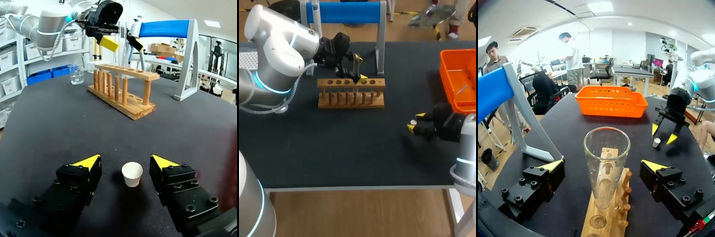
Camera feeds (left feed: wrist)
Which of the worktop near (46, 134) and the stopper near (132, 173) is at the front, depth-wise?
(a) the worktop (b) the stopper
(b) the stopper
Give me the range from the camera to point (25, 100).
(a) 50.6 centimeters (b) 24.4 centimeters (c) 72.9 centimeters (d) 35.2 centimeters
(d) 35.2 centimeters
Is it point (60, 124) or point (42, 111) that's farther from the camera?
(a) point (42, 111) (b) point (60, 124)
(a) point (42, 111)
What's the camera's distance to point (222, 113)?
(a) 23.8 centimeters (b) 13.9 centimeters
(a) 23.8 centimeters
